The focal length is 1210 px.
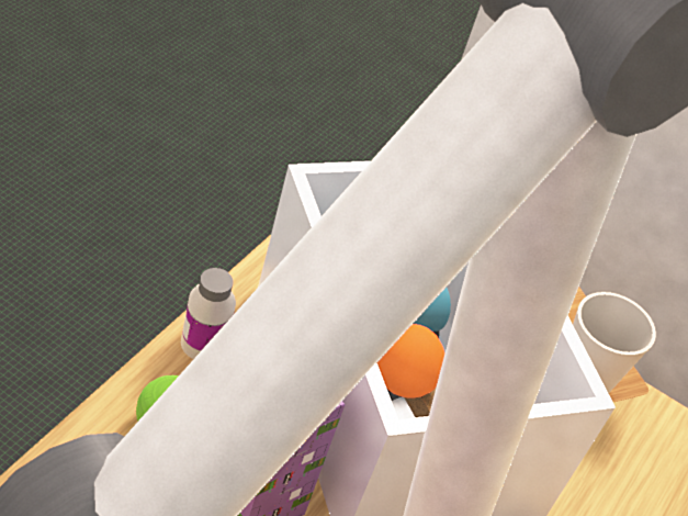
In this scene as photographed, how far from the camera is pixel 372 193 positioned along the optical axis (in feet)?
1.33

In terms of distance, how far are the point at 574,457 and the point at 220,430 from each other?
683 millimetres

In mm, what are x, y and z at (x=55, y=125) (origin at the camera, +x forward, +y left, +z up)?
(2613, 626, 287)

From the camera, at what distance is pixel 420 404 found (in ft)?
3.41

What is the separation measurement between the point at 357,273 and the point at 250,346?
4.4cm

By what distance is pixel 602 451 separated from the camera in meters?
1.18

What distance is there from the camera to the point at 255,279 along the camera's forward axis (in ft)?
4.05

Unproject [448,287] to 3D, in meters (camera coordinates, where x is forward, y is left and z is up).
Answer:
(1.247, -0.107, -0.030)

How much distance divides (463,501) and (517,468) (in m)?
0.39

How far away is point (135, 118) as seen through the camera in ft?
8.81

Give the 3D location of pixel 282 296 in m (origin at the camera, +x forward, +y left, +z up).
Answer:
(0.410, 0.021, -0.013)

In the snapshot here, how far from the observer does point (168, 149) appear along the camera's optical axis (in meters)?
2.64

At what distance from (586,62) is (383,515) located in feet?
2.26

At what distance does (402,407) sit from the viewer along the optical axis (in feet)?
3.80

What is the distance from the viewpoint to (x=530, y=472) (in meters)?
1.04

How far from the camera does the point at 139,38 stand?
2.88 m

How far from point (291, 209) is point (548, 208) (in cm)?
65.8

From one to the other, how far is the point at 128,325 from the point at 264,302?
1.91 m
